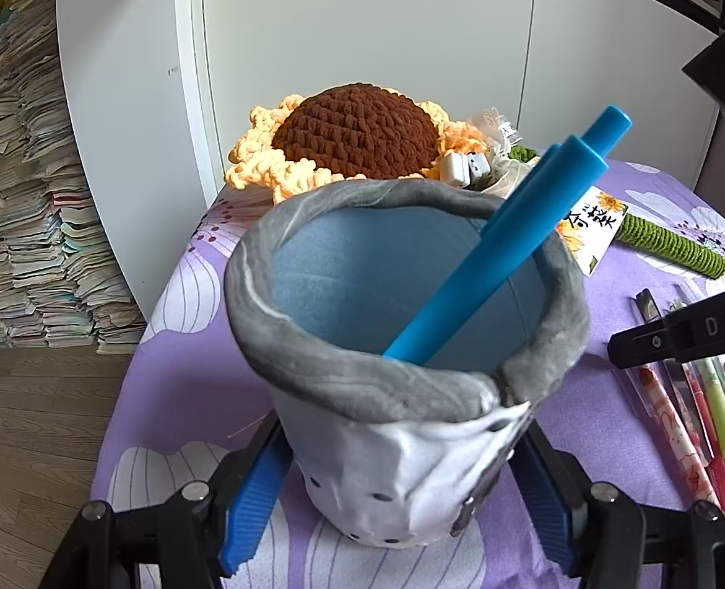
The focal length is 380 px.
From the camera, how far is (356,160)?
24.2 cm

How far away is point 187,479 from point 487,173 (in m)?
0.253

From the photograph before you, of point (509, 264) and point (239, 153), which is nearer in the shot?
point (509, 264)

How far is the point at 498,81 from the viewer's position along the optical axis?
0.536 metres

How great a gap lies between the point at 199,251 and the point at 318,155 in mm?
107

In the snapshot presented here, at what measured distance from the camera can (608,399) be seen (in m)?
0.149

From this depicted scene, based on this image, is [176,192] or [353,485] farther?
[176,192]

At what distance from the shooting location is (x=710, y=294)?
0.204 metres

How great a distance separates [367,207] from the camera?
9.5 cm

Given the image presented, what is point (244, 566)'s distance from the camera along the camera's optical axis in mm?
103

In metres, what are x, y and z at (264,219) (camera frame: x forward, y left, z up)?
(0.079, 0.021, 0.016)

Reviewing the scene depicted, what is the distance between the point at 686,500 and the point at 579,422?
0.221 feet

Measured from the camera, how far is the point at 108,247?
2.358ft

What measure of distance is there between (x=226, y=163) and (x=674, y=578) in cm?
71.3

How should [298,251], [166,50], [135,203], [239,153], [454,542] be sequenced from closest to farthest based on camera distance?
1. [298,251]
2. [454,542]
3. [239,153]
4. [166,50]
5. [135,203]

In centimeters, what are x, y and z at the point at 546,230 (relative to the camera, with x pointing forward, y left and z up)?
(6.8, -3.6, 1.3)

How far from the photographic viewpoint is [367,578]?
0.101 meters
